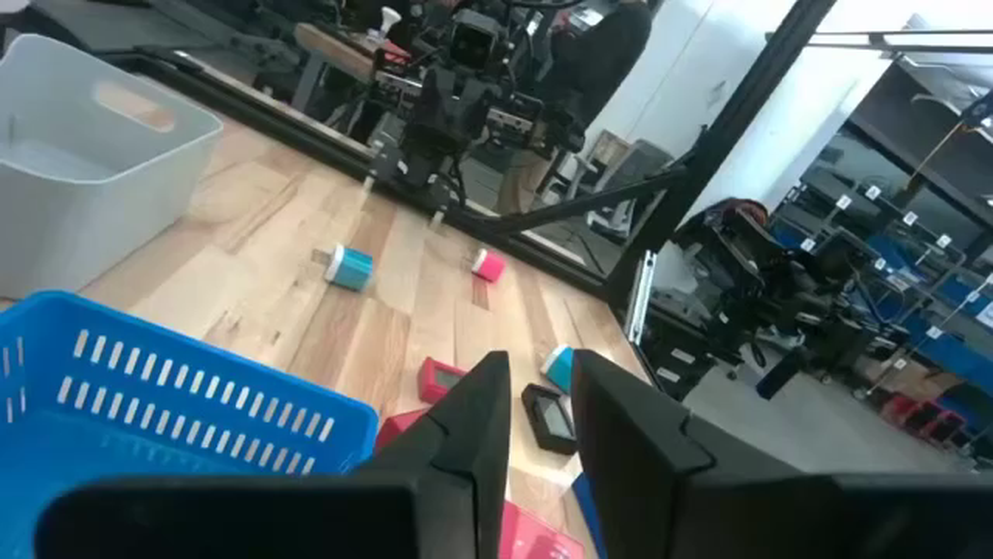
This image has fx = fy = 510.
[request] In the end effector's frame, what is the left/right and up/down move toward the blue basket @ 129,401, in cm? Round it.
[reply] left 18 and down 8
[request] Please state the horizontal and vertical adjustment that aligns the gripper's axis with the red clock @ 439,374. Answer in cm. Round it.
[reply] left 6 and down 14
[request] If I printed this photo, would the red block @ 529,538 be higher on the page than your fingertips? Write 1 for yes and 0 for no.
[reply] 0
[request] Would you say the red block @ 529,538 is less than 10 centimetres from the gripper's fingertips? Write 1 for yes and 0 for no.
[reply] 0
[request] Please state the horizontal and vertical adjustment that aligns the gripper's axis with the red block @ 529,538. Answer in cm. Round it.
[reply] right 1 and down 17
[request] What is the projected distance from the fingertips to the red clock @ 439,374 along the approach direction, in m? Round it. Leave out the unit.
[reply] 0.25
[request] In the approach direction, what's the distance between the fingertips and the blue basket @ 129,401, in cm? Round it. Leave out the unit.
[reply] 10
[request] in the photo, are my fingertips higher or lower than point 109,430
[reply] higher
